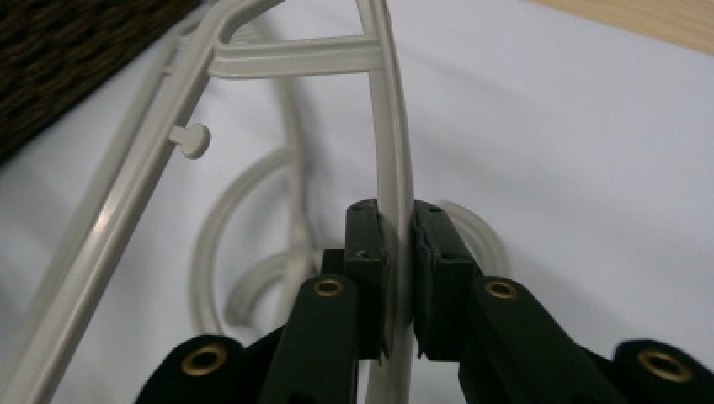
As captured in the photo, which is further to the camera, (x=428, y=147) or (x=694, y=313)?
(x=428, y=147)

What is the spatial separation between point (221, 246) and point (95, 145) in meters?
0.122

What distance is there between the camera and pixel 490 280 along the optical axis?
72 mm

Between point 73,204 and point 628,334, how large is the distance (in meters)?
0.289

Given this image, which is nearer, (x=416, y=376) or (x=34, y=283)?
(x=416, y=376)

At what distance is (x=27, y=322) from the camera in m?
0.181

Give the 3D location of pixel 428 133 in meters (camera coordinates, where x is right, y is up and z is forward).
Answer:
(0.040, 0.037, 0.201)

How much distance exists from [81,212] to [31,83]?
86mm

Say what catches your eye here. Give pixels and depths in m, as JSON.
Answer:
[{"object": "crossbar", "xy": [295, 56], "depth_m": 0.094}, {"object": "basket", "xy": [58, 51], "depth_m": 0.220}]

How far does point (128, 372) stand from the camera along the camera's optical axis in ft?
0.546

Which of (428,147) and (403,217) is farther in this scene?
(428,147)

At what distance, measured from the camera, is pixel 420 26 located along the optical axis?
0.240 m

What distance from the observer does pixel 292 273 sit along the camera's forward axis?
0.566ft

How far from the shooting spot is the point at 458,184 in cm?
18.5

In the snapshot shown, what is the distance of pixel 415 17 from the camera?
244 mm

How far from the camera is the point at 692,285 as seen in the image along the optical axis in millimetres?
150

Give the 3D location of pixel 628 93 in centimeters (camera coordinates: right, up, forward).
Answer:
(14.6, 5.8, 19.5)

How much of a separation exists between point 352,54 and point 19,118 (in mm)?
241
